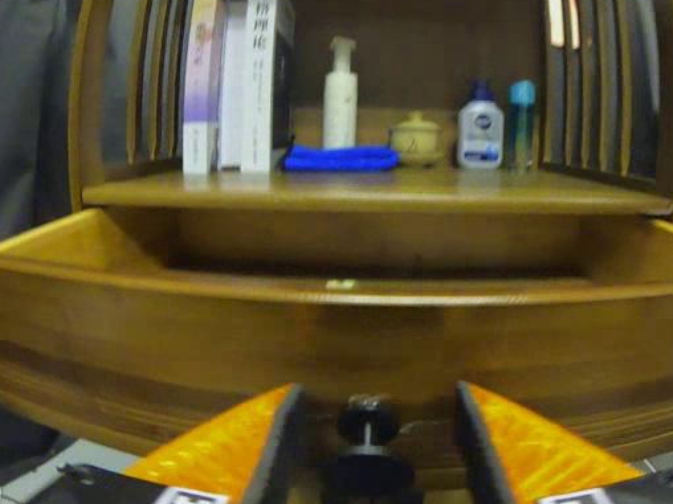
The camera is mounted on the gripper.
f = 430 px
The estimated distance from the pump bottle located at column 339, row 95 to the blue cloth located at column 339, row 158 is 107 mm.
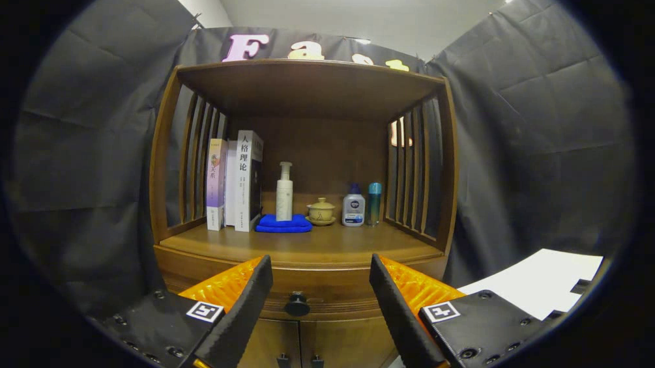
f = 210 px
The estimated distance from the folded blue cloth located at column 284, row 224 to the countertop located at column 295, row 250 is 128 mm.
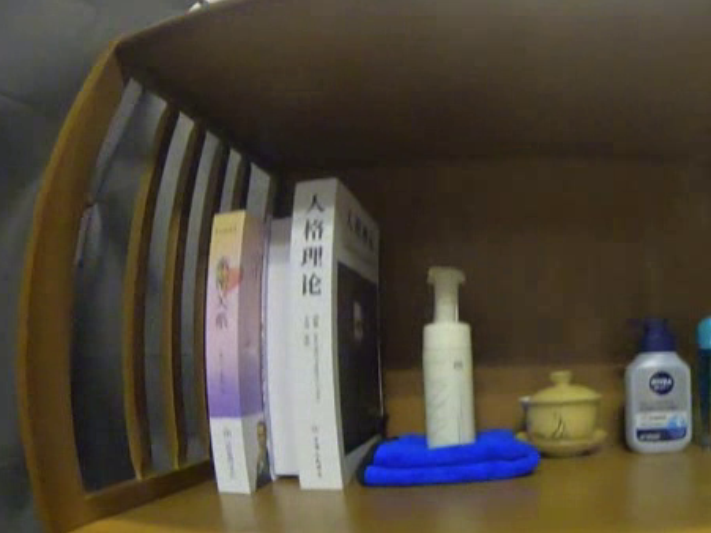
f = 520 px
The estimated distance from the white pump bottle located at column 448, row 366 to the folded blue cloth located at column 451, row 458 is 98 mm.
